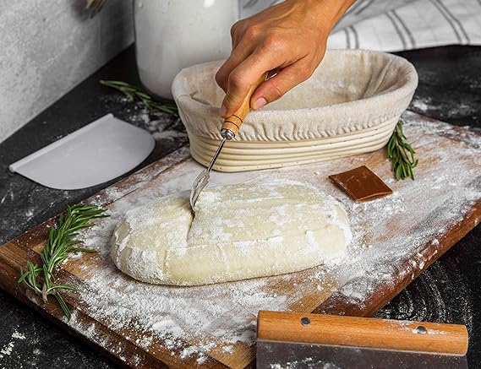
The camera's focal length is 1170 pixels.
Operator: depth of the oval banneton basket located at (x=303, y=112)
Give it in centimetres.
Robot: 105.8 centimeters.
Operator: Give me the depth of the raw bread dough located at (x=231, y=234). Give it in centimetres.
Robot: 95.1 centimeters.
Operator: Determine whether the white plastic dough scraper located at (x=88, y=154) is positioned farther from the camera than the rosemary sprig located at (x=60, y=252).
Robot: Yes.
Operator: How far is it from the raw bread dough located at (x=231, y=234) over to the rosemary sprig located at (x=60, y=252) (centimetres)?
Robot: 14.7 centimeters.
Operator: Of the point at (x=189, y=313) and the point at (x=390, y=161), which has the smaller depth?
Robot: The point at (x=189, y=313).
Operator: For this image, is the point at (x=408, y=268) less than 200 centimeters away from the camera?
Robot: Yes.
